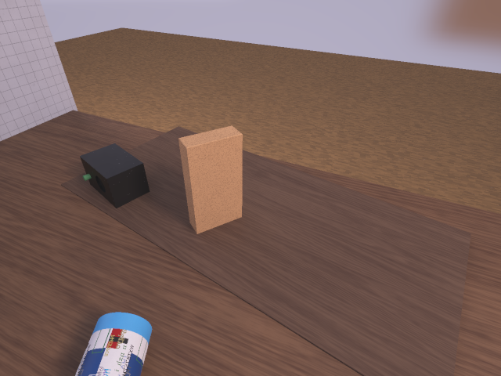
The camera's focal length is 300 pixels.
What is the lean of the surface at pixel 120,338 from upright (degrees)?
about 69 deg
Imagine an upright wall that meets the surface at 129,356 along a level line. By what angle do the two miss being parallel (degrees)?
about 42 deg
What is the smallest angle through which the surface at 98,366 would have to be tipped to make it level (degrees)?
about 2 deg
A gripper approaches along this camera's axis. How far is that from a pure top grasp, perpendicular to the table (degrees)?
about 53 deg
